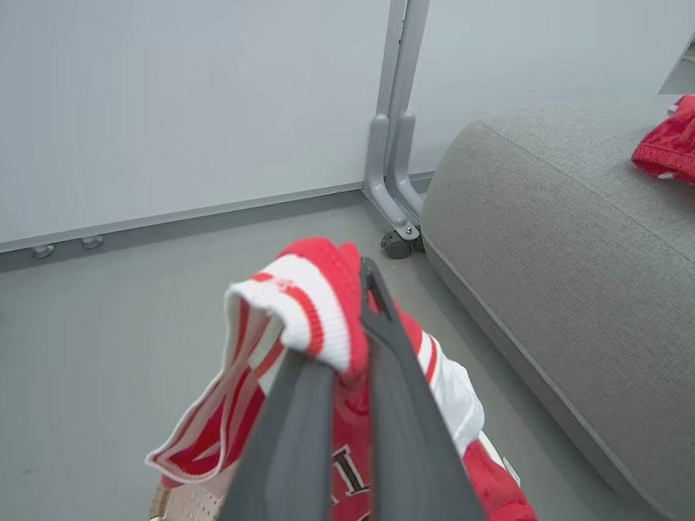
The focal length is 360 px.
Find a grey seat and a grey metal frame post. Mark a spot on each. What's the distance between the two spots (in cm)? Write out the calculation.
Grey seat: at (631, 295), depth ≈ 33.8 cm
Grey metal frame post: at (389, 190), depth ≈ 83.6 cm
Offset across the image ≈ 24.9 cm
Depth offset = 83.6 - 33.8 = 49.8 cm
Straight-line distance = sqrt(offset across the image^2 + depth offset^2) = sqrt(24.9^2 + 49.8^2) = 55.7 cm
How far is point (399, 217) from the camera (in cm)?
74.1
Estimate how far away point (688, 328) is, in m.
0.303
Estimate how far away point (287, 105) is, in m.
0.638
